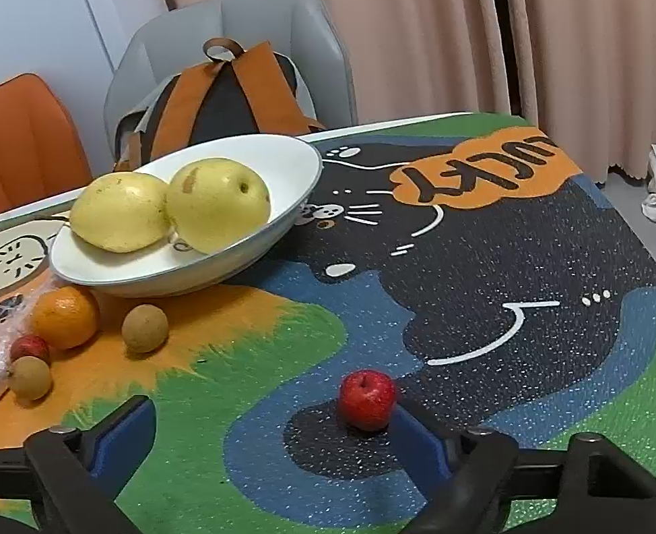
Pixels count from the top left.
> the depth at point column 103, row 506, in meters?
0.062 meters
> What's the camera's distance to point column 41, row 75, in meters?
1.003 meters
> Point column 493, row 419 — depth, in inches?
7.5 inches
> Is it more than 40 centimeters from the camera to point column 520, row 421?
No
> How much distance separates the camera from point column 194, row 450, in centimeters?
20.8 centimeters
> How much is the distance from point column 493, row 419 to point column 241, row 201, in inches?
7.3 inches
